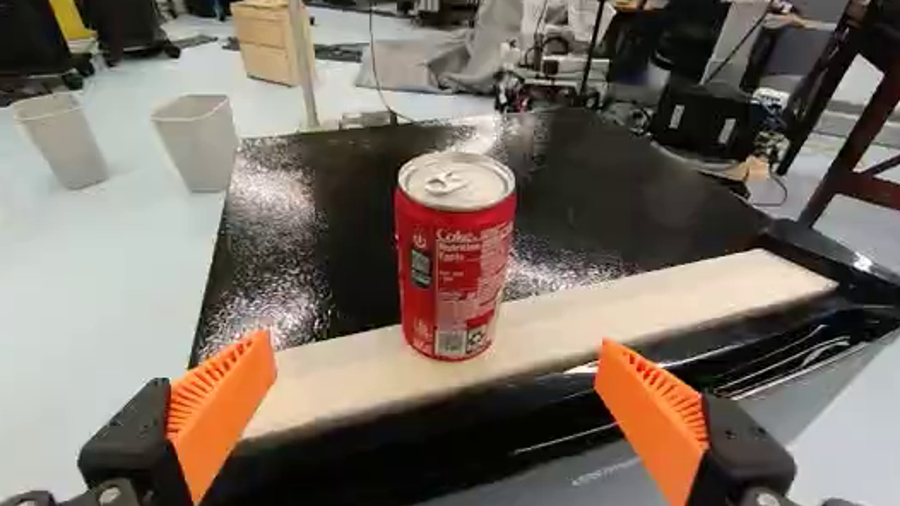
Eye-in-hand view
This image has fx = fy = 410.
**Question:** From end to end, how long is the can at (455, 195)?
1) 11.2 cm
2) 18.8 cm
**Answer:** 1

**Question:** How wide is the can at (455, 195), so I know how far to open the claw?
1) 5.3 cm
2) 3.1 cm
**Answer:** 1

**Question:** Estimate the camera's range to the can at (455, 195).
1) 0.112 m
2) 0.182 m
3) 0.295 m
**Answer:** 2

